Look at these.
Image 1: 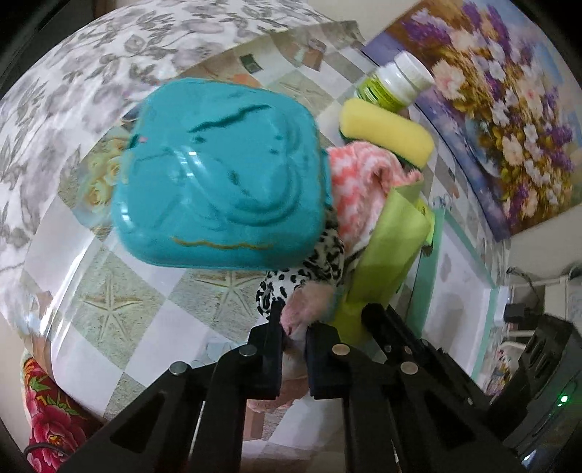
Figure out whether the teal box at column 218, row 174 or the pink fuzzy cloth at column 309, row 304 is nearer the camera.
the teal box

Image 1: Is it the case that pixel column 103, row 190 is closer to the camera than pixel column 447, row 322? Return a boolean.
true

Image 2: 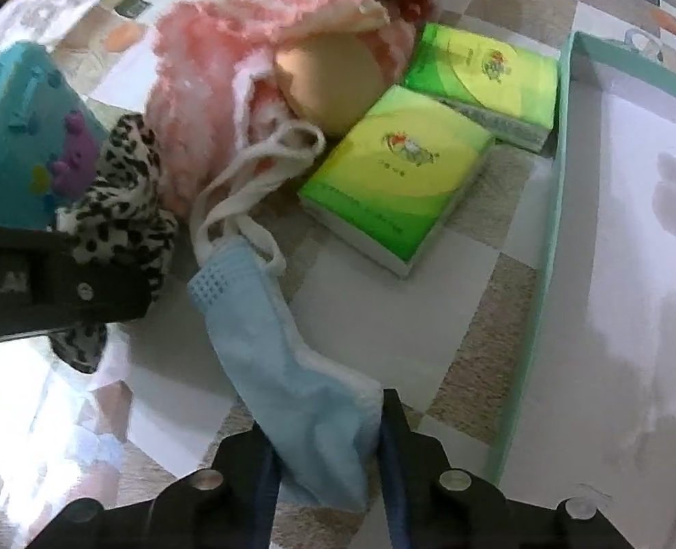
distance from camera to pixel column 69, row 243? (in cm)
10 cm

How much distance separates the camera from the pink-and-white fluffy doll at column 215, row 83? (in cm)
14 cm

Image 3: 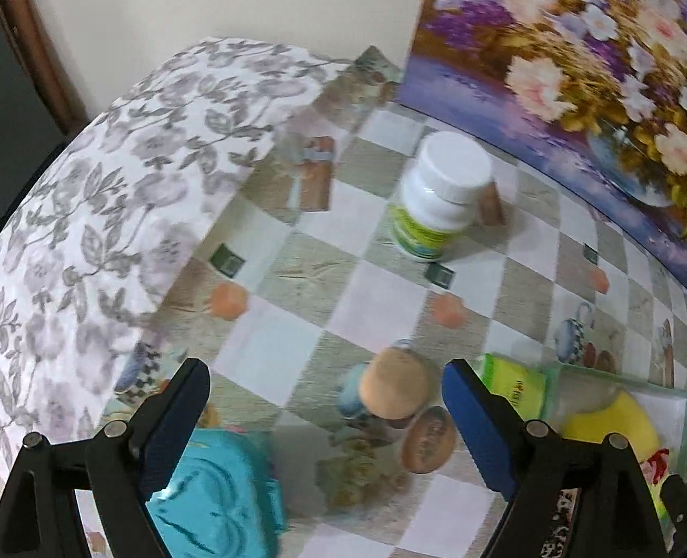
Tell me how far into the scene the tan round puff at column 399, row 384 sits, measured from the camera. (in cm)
21 cm

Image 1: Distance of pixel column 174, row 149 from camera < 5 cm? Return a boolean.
false

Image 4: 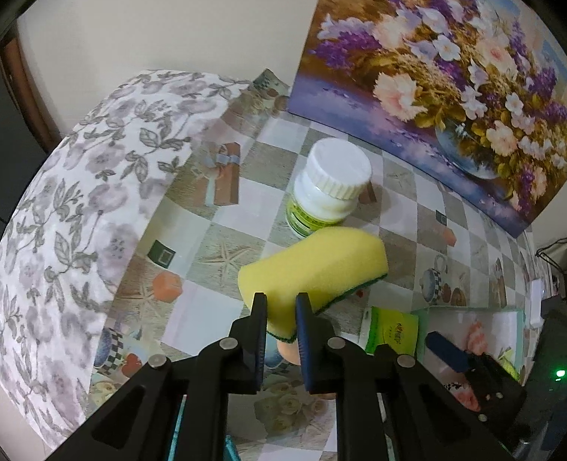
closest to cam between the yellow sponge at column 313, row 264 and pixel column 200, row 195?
the yellow sponge at column 313, row 264

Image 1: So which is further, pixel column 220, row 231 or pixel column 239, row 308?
pixel column 239, row 308

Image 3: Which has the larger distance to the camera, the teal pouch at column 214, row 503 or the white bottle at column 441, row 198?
the white bottle

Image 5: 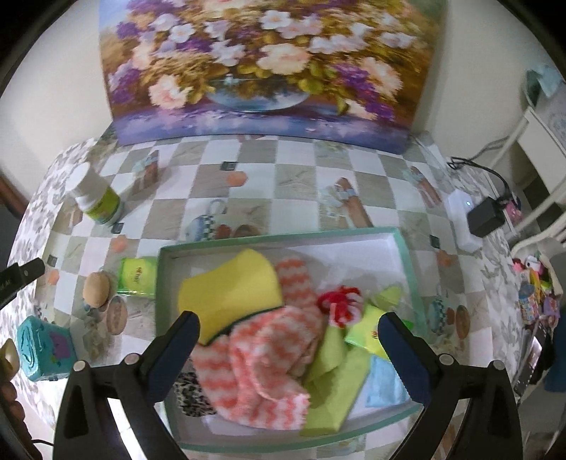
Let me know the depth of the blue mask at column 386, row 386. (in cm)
18 cm

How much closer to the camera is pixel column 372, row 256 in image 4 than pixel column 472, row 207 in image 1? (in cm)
20 cm

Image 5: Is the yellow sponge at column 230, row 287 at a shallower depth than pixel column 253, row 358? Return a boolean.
false

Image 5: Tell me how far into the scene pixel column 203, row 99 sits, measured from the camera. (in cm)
29 cm

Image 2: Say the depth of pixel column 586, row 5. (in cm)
19 cm

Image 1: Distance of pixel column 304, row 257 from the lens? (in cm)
8 cm

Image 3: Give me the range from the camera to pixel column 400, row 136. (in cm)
33 cm

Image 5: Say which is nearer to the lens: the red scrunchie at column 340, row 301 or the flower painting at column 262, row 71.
the red scrunchie

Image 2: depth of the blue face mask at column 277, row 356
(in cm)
11 cm

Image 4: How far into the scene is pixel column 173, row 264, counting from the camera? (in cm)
21 cm

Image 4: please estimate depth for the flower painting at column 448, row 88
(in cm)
22 cm

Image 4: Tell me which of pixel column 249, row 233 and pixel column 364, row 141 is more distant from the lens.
pixel column 364, row 141

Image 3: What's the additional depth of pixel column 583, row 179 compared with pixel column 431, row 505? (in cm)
12 cm

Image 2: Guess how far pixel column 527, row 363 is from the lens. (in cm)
11 cm

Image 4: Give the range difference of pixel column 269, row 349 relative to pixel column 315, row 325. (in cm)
10 cm

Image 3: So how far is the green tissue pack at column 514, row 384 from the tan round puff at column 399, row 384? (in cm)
9 cm

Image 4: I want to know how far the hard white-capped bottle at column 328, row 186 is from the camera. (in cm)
16 cm

